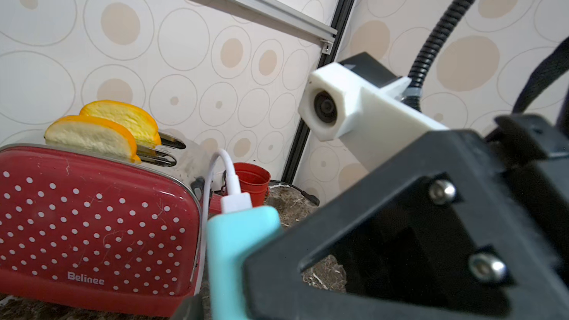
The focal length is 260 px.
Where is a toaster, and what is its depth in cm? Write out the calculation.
Pixel: (90, 223)
Edges: (86, 308), (95, 154)
Size in pixels = sqrt((95 - 86)^2 + (308 - 154)^2) = 154 px
Physical size: about 18.7 cm
Distance from the camera = focal length * physical size / size in pixels = 260 * 18.7 / 154 = 31.6 cm
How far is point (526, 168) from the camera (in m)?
0.075
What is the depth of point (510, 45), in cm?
49.6
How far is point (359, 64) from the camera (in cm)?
14.9
